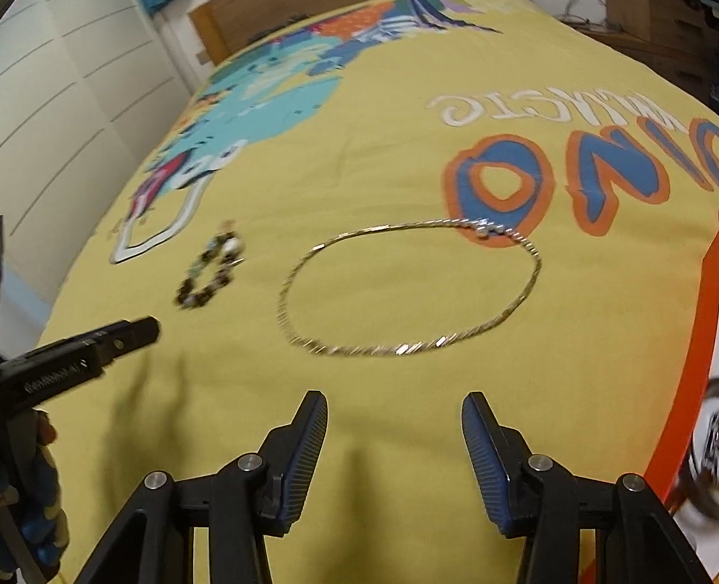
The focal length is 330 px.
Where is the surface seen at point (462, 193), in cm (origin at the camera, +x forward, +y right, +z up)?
(21.2, 6.9, 6.8)

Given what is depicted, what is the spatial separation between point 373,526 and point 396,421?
0.05 m

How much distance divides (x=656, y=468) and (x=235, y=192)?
0.40m

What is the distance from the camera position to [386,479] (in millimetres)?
128

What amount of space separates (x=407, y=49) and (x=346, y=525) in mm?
743

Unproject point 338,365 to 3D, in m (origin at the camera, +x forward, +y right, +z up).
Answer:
(0.168, -0.011, -0.038)

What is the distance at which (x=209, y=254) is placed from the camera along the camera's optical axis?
0.906ft

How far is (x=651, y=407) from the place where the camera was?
0.326ft

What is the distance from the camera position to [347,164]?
279 mm

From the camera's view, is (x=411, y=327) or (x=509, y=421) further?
(x=411, y=327)

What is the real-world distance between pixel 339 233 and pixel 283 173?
0.13m

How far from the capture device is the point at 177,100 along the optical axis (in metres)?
1.43

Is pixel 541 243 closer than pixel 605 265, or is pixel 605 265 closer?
pixel 605 265

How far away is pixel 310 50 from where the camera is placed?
0.86 m

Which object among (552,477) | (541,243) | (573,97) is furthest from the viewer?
(573,97)

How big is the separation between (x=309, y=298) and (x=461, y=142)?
179 mm

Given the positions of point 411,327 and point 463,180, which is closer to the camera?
point 411,327

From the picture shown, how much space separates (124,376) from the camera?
0.792ft

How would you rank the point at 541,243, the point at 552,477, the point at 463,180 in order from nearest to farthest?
the point at 552,477 < the point at 541,243 < the point at 463,180

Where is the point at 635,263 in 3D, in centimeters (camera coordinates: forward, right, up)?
(14.0, 15.6, 2.0)

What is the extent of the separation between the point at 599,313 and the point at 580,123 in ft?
0.67

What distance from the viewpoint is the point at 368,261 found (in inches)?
7.98

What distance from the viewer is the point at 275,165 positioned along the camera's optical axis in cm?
33.2
